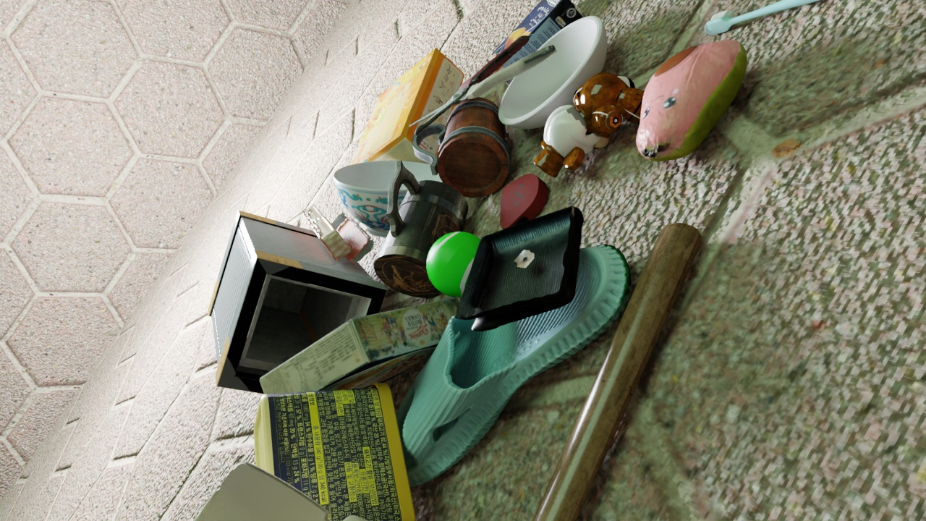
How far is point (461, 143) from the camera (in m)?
0.74
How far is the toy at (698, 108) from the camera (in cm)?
53.2
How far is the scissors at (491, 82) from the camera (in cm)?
77.7
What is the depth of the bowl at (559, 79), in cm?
73.5
